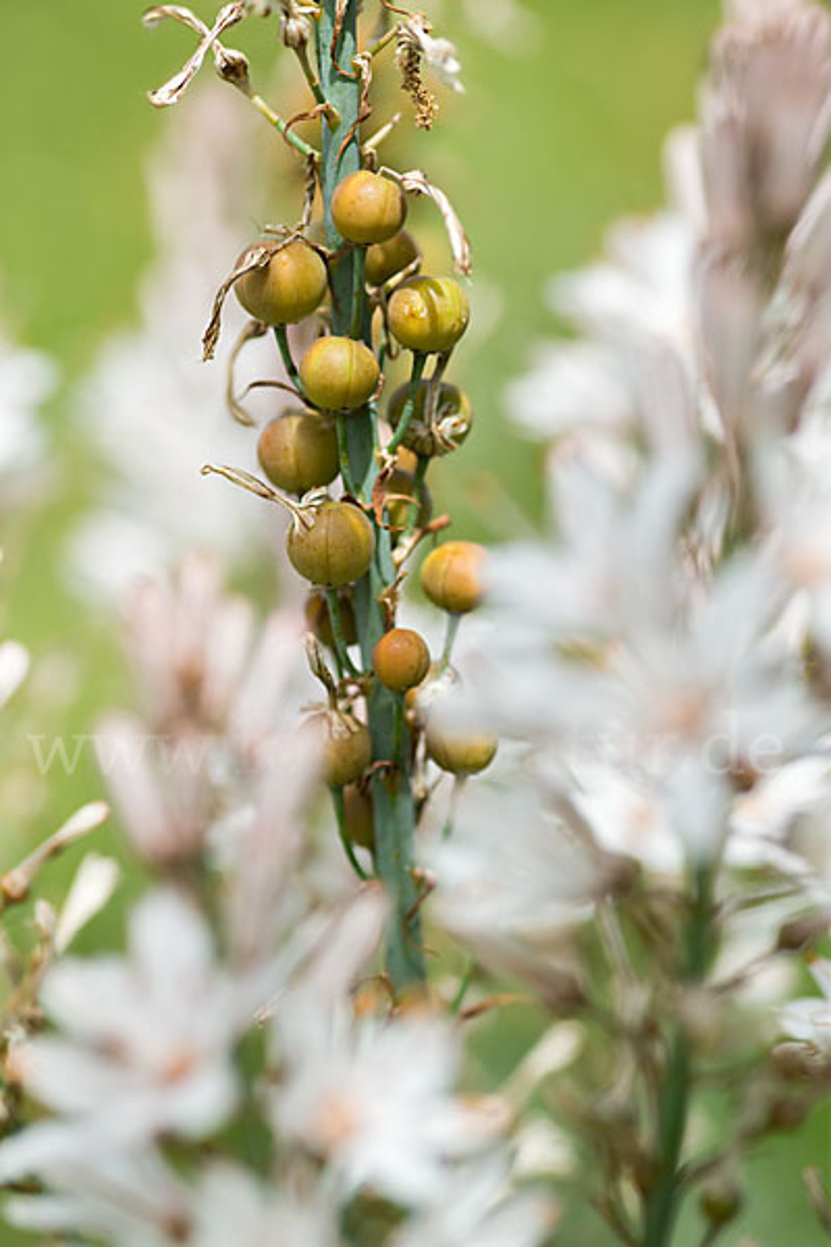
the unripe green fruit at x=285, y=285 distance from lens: 27.4 cm
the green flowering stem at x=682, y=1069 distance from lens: 28.8 cm
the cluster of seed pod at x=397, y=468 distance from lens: 30.3 cm
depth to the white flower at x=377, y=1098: 25.2 cm
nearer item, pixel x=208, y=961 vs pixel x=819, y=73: Pixel x=208, y=961
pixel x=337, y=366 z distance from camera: 27.4 cm
